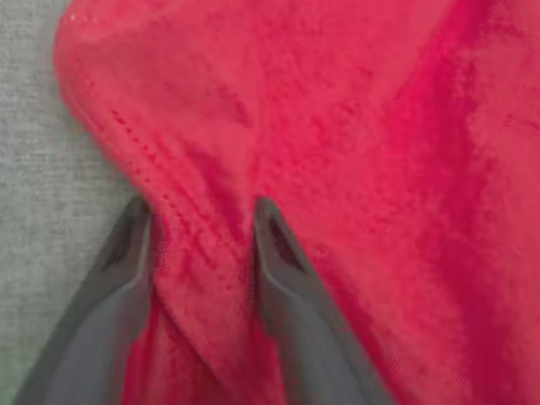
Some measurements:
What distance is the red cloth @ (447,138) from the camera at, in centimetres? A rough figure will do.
The distance between the lens and the red cloth @ (447,138) is 13 centimetres.

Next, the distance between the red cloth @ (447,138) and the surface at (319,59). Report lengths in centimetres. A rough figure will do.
The 3D distance between the red cloth @ (447,138) and the surface at (319,59) comes to 4 centimetres.

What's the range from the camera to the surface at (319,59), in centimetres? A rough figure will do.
The camera sees the surface at (319,59) at a depth of 12 centimetres.

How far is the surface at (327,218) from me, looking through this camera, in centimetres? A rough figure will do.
The surface at (327,218) lies at roughly 11 centimetres from the camera.

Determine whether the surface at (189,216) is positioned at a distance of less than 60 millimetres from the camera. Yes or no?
no

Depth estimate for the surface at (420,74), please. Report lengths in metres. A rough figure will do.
Measured from the camera, the surface at (420,74) is 0.14 metres away.

